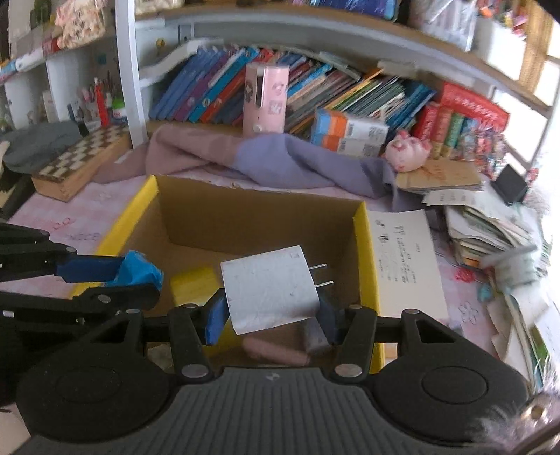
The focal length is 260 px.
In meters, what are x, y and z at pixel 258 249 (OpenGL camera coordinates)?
(-0.015, -0.021, -0.332)

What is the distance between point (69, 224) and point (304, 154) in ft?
1.508

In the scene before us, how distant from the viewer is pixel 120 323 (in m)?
0.072

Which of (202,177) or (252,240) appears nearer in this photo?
(252,240)

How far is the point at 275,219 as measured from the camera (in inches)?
11.57

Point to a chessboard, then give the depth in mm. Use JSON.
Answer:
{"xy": [76, 158], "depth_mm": 450}

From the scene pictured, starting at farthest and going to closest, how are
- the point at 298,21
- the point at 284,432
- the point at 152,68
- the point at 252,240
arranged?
the point at 152,68 → the point at 298,21 → the point at 252,240 → the point at 284,432

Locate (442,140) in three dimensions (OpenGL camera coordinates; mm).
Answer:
(420, 224, -506)

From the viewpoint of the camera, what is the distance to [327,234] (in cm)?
29.6

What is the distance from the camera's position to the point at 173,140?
1.548 feet

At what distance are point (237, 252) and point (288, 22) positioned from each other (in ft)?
1.593

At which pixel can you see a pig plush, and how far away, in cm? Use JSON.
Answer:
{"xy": [408, 151], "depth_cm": 43.2}

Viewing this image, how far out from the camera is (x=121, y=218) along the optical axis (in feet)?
0.746

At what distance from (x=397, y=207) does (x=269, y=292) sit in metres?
0.403

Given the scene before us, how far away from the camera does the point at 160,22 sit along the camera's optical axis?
1.405 feet

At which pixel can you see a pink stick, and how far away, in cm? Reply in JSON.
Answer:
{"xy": [276, 352], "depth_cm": 23.5}

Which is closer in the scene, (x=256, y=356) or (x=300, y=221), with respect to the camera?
(x=256, y=356)

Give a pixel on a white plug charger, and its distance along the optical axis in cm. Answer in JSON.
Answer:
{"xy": [269, 291], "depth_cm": 12.1}

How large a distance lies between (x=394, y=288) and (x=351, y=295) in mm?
127

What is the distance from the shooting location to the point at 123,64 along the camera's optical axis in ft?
1.352

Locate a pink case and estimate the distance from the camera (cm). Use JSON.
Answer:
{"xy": [264, 102], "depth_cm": 43.9}

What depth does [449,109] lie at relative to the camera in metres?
0.445
